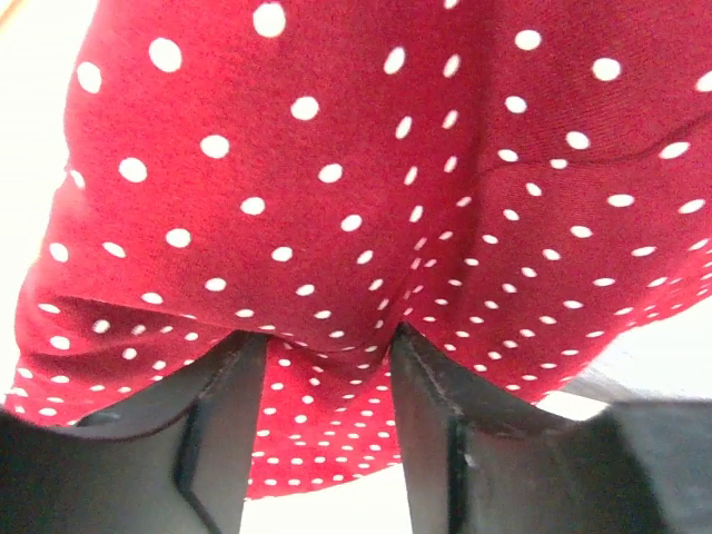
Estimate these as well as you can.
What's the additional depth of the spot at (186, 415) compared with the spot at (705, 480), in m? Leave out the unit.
0.044
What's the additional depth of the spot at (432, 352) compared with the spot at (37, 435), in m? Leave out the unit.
0.083
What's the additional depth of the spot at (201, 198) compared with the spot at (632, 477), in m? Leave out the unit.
0.053
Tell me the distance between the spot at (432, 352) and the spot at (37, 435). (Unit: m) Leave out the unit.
0.093
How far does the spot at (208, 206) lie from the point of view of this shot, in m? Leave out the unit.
0.086
